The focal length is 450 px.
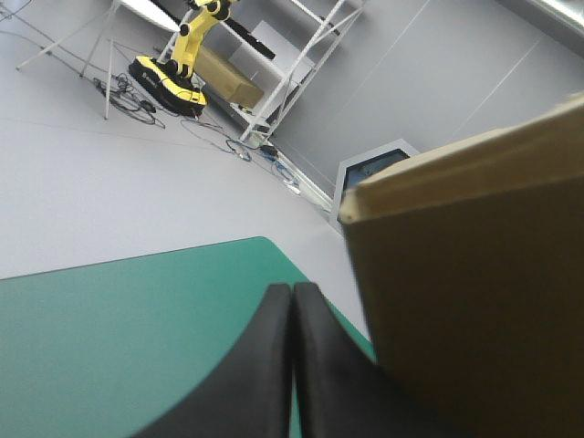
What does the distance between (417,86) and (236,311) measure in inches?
114.81

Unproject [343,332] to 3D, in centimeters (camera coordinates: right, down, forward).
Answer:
(1.1, 2.7, 9.0)

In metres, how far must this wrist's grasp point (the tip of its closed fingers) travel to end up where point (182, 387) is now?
0.459

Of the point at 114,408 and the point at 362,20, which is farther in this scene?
the point at 362,20

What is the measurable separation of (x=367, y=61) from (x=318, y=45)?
390 mm

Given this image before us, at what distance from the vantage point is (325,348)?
0.083 meters

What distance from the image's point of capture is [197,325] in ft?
2.059

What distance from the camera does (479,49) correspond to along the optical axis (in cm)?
310.0

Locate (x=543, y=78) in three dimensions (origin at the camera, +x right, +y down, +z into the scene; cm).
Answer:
(166.4, -76.9, 297.6)

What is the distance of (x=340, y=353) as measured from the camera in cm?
8.2

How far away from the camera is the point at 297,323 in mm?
97

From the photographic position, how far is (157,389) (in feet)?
1.642

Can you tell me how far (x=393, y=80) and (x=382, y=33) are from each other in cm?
34.9

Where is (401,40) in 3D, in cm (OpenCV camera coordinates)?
(81.0, -112.2, 326.1)

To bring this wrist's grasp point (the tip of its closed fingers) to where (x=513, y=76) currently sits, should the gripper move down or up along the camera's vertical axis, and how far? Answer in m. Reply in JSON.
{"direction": "up", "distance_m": 0.836}

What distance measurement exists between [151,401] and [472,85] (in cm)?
316.3

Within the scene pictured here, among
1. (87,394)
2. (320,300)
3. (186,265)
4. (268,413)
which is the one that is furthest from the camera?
(186,265)

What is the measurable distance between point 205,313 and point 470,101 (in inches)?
116.73

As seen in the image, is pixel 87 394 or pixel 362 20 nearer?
pixel 87 394

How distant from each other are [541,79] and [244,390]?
3444 millimetres

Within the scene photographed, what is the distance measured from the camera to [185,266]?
73.0cm

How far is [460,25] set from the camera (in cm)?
312.0

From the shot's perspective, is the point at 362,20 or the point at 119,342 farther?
the point at 362,20

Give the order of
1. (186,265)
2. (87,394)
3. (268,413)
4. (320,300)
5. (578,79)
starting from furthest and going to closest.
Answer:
(578,79) > (186,265) > (87,394) > (320,300) > (268,413)

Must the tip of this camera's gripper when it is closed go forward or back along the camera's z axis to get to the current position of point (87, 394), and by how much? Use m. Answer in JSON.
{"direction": "forward", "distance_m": 0.328}

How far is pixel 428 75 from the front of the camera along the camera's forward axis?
3231 millimetres

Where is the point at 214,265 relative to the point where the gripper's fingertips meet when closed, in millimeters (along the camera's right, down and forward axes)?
(-129, 90, 666)
